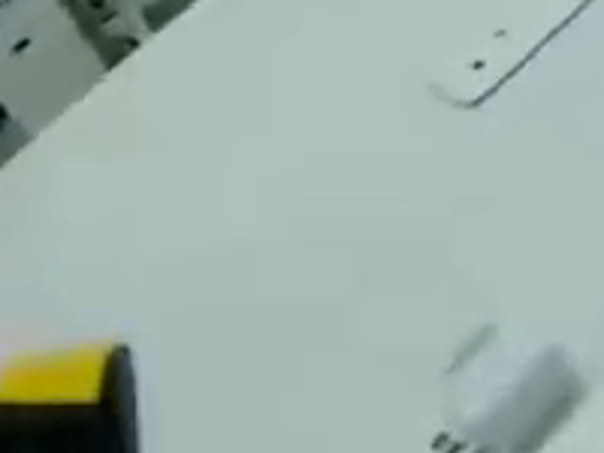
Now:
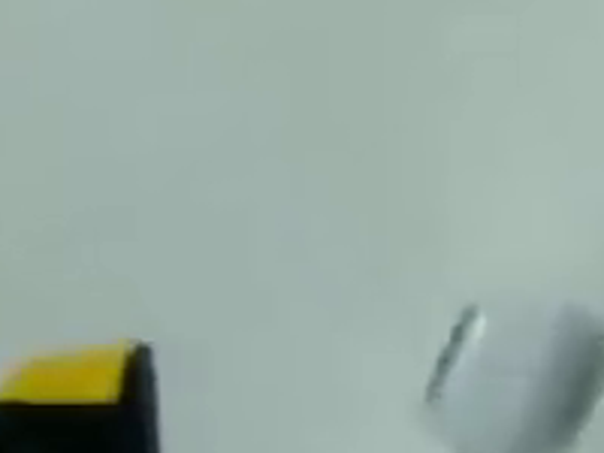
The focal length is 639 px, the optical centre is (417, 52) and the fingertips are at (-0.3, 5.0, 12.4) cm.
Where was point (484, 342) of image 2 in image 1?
[491, 345]
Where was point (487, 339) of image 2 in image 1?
[494, 343]
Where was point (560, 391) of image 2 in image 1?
[550, 394]
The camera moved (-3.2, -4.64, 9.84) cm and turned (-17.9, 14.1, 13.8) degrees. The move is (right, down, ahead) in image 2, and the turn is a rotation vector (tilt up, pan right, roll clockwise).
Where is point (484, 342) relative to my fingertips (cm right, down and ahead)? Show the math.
Same point in image 1: (491, 345)
Lens distortion: large, but it has little effect on this depth
Without the rotation = (491, 345) rotated by (17.9, -14.1, -13.8) degrees = (373, 122)
Shift in y = 122 - 342 = -220 px
Pixels from centre = 122 - 52 = 70 px
Depth = (focal length * move down - pixels from centre * move ahead) / shift = (639 * (-4.64) - 70 * 9.84) / (-220) = (-2964.96 - 688.8) / (-220) = -3653.76 / (-220) = 16.6 cm
Right of the camera: about 1.9 cm
Down from the camera: about 8.2 cm
From the fingertips = (right, down, depth) - fingertips = (1.9, 8.2, 16.6) - (-0.3, 5.0, 12.4) = (2.2, 3.2, 4.2) cm
Between the fingers? no
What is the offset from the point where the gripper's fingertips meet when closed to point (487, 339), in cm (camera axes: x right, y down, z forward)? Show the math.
Same point in image 1: (494, 343)
Lens distortion: large, but it has little effect on this depth
Without the rotation = (494, 343) rotated by (17.9, -14.1, -13.8) degrees = (375, 120)
Shift in y = 120 - 339 = -219 px
Pixels from centre = 120 - 52 = 68 px
Depth = (focal length * move down - pixels from centre * move ahead) / shift = (639 * (-4.64) - 68 * 9.84) / (-219) = (-2964.96 - 669.12) / (-219) = -3634.08 / (-219) = 16.6 cm
Right of the camera: about 2.0 cm
Down from the camera: about 8.1 cm
From the fingertips = (right, down, depth) - fingertips = (2.0, 8.1, 16.6) - (-0.3, 5.0, 12.4) = (2.3, 3.1, 4.2) cm
Between the fingers? no
